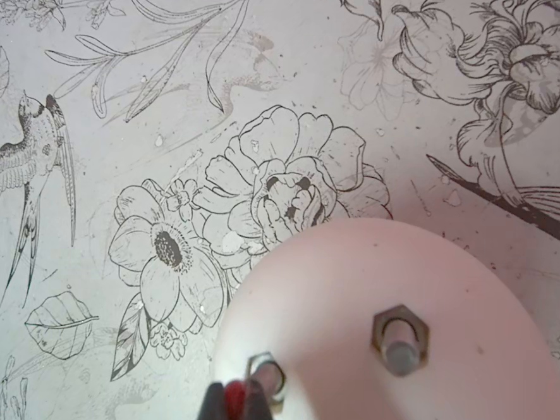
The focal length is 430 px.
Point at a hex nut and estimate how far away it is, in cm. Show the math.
Location: (381, 325)
Opposite edges: (377, 352), (426, 325)
Size in pixels = √((426 − 377)² + (352 − 325)²) = 56 px
Actual size ≈ 1.5 cm
Distance = focal length × actual size ÷ size in pixels = 430 × 1.5 ÷ 56 = 11.5 cm
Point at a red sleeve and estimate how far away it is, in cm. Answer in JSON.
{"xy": [233, 396], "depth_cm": 9.3}
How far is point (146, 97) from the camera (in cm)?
28.8
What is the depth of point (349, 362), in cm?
11.2
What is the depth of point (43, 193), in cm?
30.6
